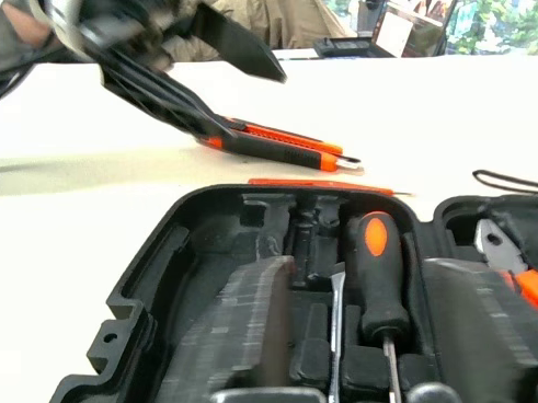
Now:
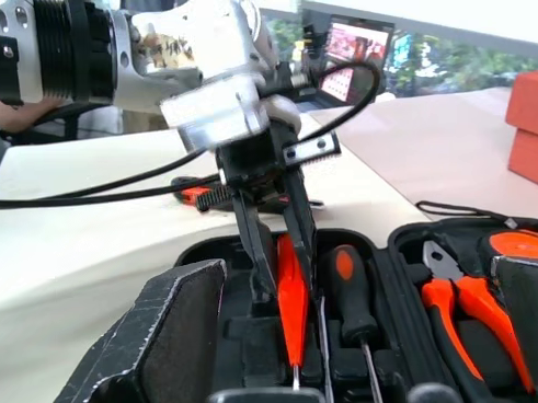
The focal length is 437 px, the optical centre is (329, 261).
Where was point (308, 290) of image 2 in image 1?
[325, 264]
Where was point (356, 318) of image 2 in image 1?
[383, 307]
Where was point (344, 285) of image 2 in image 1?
[372, 262]
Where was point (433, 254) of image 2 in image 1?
[489, 237]
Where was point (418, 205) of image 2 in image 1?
[475, 174]
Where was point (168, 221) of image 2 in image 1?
[178, 162]
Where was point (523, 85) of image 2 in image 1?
out of view
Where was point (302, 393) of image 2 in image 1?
on the gripper
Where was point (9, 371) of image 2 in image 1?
out of view
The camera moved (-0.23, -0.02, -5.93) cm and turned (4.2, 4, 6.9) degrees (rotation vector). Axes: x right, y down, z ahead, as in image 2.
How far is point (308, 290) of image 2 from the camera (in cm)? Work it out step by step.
Same point in image 1: (325, 264)
Lens distortion: small
With the camera's turn undone = (325, 264) rotated by (-4.2, -4, -6.9) degrees = (297, 298)
Shift in x = 297 - 308 = -11 px
Pixels from centre = 297 - 329 = -32 px
Depth = (focal length * move right - pixels from centre * move ahead) / shift = (437 * (-0.23) - (-32) * (-5.93)) / (-11) = (-100.51 - 189.76) / (-11) = -290.27 / (-11) = 26.4 cm
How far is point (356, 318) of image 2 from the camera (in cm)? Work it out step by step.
Same point in image 1: (383, 307)
Lens distortion: small
With the camera's turn undone = (383, 307) rotated by (-4.2, -4, -6.9) degrees = (360, 334)
Shift in y = 334 - 318 = 16 px
Pixels from centre = 334 - 261 = 73 px
Depth = (focal length * move down - pixels from centre * move ahead) / shift = (437 * (-0.02) - 73 * (-5.93)) / 16 = (-8.74 - (-432.89)) / 16 = 424.15 / 16 = 26.5 cm
